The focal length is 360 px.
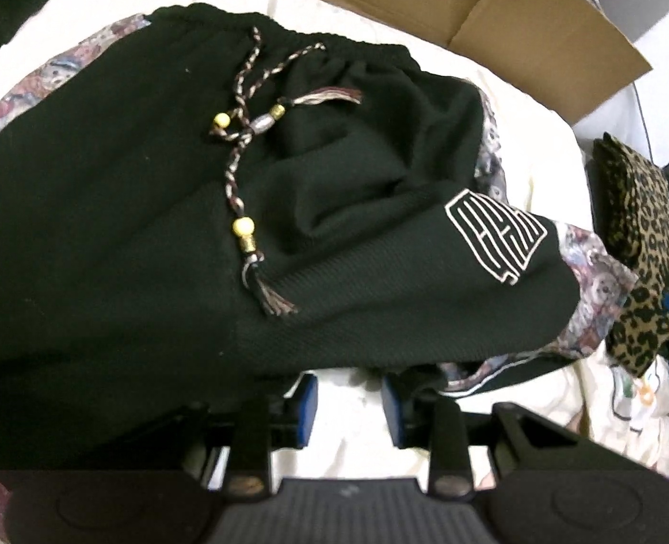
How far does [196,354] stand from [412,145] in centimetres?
20.0

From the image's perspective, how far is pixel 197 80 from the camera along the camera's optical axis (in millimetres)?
221

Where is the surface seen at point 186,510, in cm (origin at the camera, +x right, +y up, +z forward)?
(-2.6, -4.0, 4.6)

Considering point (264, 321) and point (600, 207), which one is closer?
point (264, 321)

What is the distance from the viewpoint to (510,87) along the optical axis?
14.57 inches

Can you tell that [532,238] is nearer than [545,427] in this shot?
No

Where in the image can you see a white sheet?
[534,153]

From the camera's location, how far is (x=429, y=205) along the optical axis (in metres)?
0.21

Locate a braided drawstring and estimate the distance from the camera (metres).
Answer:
[230, 188], 0.185 metres

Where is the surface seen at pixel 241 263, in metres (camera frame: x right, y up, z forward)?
(-0.049, 0.005, 0.181)

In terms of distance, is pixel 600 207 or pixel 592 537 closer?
pixel 592 537

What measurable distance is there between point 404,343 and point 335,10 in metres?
0.39

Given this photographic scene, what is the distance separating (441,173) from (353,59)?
126 millimetres

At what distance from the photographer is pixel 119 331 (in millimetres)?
154

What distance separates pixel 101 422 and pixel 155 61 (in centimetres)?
25.1

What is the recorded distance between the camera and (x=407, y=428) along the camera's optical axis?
0.09 metres

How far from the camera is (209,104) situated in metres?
0.22

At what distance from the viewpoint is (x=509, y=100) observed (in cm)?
35.5

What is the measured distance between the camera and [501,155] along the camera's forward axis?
0.30 meters
